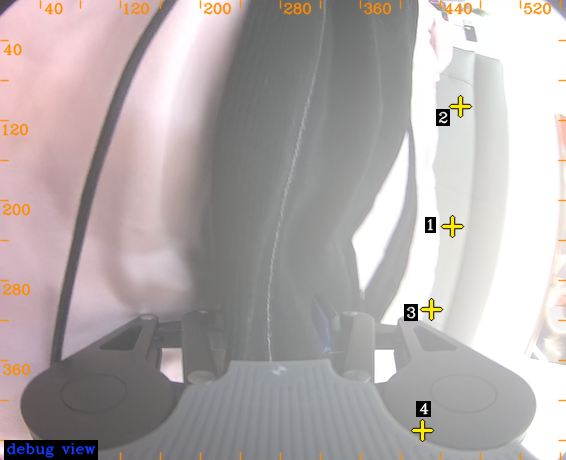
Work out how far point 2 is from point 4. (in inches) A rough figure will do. 54 in.
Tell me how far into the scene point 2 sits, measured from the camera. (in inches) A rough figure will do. 36 in.
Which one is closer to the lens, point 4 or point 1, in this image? Point 4.
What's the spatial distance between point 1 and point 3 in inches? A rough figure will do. 14 in.
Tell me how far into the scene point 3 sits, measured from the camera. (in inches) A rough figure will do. 39 in.
